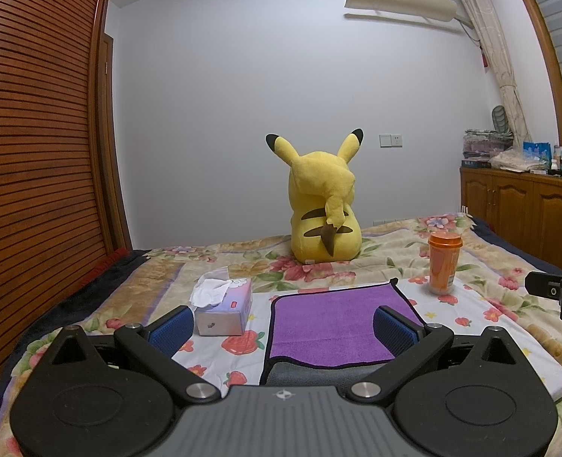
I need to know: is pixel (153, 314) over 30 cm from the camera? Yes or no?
yes
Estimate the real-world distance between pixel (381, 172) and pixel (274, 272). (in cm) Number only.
136.7
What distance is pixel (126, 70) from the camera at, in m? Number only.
1.658
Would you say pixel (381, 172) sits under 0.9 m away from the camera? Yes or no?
no
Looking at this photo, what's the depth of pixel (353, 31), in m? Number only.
1.623
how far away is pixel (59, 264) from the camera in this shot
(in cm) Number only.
61.2
